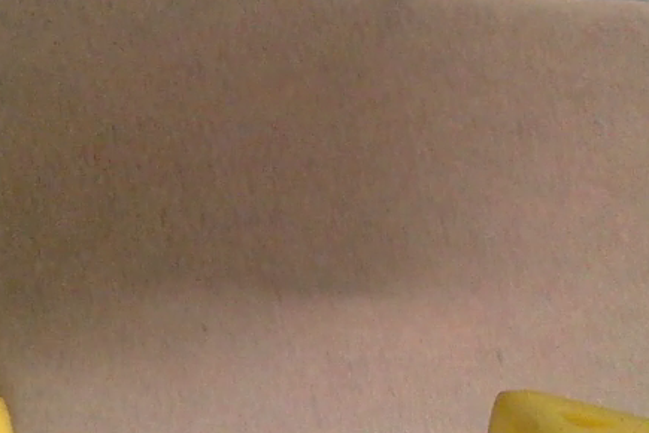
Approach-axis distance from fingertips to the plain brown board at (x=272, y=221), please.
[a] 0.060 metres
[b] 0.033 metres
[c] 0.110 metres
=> b
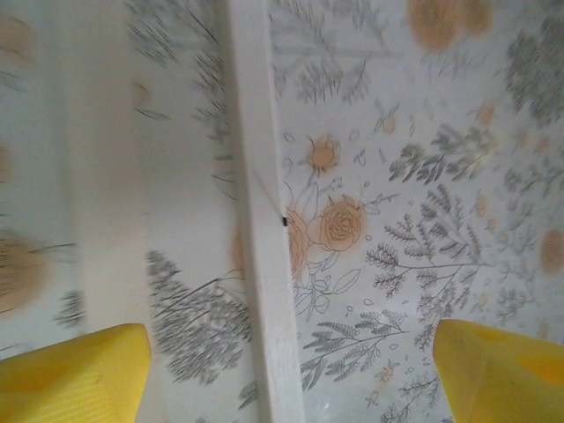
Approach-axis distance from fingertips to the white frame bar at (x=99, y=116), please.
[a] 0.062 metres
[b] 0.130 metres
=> a
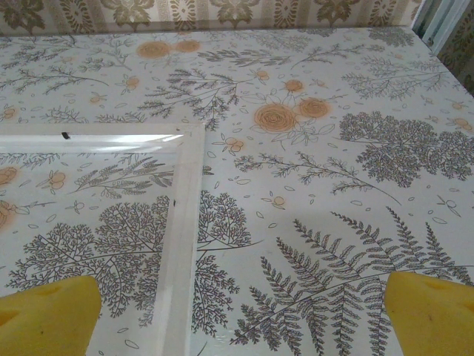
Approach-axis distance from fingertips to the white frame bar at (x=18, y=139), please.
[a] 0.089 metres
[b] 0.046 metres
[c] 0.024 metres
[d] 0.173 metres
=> d
